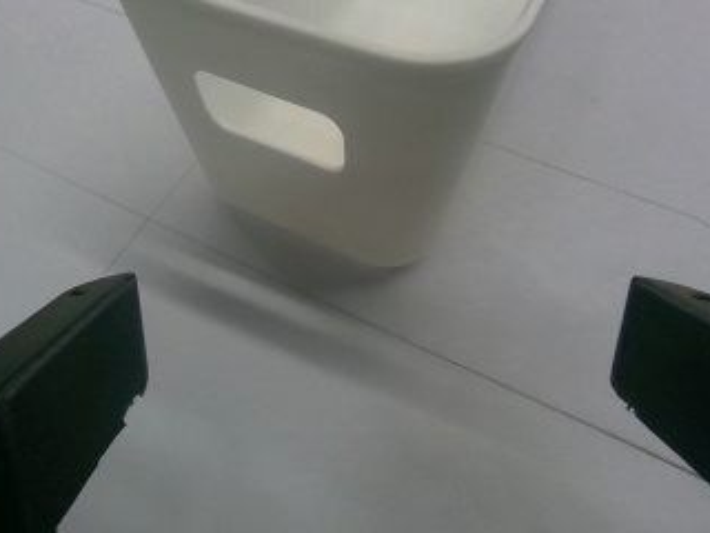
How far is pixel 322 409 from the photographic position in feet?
0.50

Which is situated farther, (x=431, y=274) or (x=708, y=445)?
(x=431, y=274)

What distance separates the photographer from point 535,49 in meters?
0.23

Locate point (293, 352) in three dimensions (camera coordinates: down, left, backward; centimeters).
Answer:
(2.8, 2.0, -16.0)

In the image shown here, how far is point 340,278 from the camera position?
0.17m

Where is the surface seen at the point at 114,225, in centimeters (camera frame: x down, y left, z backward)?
(-1.6, 9.2, -18.1)

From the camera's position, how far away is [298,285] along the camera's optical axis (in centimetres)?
17.1

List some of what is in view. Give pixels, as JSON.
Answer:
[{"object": "white bin", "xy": [329, 123]}]

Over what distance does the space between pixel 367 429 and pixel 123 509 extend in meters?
0.08

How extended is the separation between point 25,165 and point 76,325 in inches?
6.46

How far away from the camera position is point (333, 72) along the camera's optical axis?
0.301ft

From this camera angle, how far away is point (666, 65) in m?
0.23

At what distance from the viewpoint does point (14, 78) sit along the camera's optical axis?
0.21 m

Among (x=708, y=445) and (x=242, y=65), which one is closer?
(x=708, y=445)

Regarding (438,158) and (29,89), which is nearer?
(438,158)

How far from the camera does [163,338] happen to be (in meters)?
0.16

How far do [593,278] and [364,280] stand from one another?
0.08 metres

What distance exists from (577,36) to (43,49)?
0.26 metres
